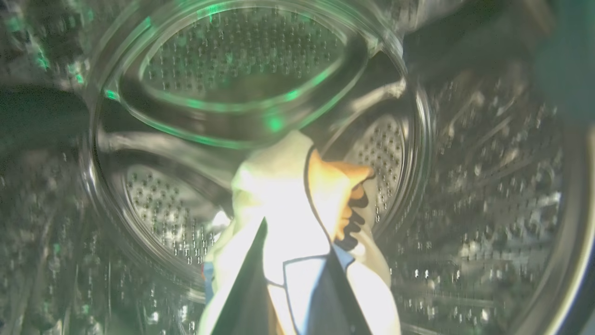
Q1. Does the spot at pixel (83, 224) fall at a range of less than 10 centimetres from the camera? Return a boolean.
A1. false

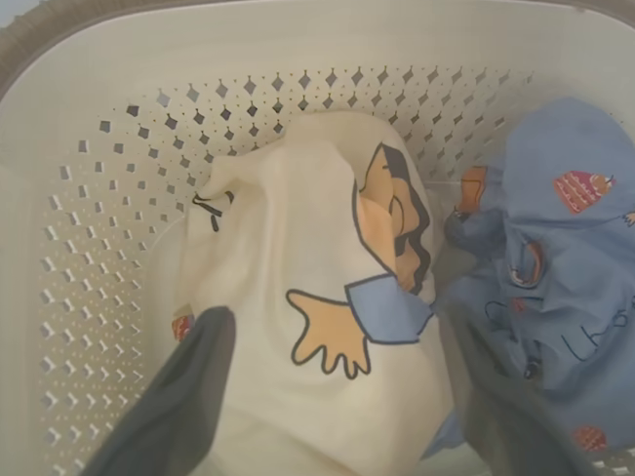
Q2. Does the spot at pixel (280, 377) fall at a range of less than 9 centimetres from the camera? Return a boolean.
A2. false

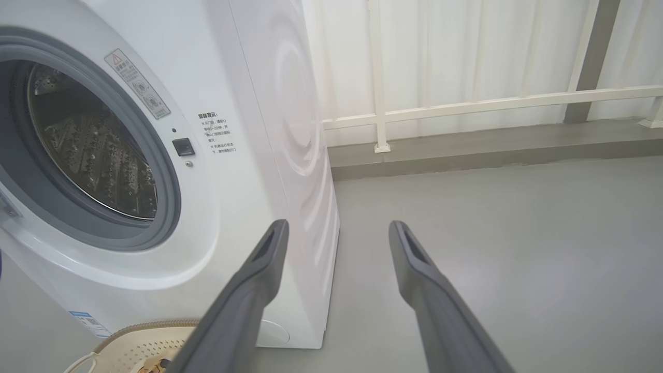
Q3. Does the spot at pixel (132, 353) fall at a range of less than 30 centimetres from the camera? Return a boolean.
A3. false

